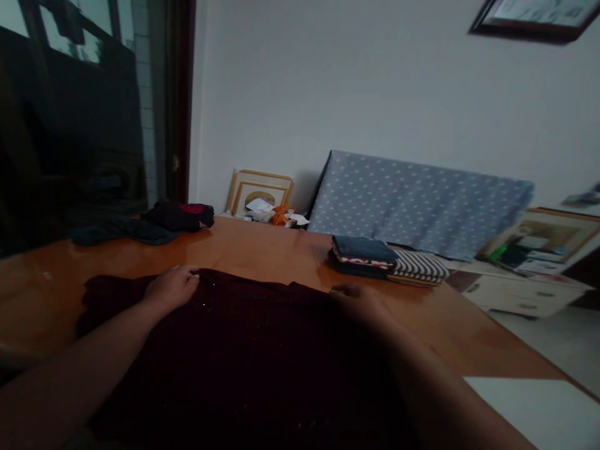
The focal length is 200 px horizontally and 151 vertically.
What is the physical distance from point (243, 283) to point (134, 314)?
221 millimetres

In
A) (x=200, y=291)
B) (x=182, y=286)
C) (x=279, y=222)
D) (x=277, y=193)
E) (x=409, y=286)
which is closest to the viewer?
(x=182, y=286)

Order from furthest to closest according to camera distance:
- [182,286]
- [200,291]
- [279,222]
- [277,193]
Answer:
[277,193]
[279,222]
[200,291]
[182,286]

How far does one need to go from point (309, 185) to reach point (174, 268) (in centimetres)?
130.7

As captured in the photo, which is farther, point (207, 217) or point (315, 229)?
point (315, 229)

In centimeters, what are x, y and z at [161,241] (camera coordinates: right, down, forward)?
(-43.3, 7.0, 55.6)

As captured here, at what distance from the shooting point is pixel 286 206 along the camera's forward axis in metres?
1.57

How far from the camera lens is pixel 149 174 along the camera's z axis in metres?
1.26

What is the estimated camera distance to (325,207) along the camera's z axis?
1481 millimetres

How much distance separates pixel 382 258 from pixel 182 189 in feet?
4.39

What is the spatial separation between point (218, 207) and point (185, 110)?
894 millimetres

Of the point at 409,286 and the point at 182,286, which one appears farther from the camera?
the point at 409,286

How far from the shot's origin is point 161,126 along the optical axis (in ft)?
3.60

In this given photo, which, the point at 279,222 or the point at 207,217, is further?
the point at 279,222

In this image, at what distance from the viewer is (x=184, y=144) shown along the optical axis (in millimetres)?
1177

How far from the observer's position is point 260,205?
154.3 cm

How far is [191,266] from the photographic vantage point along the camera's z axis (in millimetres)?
405

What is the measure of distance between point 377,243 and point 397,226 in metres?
1.06

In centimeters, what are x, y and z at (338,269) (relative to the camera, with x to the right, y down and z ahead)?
(11.6, 18.6, 65.7)

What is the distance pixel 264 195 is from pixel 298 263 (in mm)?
1086

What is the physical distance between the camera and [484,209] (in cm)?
165.2

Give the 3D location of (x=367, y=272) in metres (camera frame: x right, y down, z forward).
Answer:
(0.196, 0.191, 0.641)

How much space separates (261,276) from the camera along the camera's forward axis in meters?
0.52
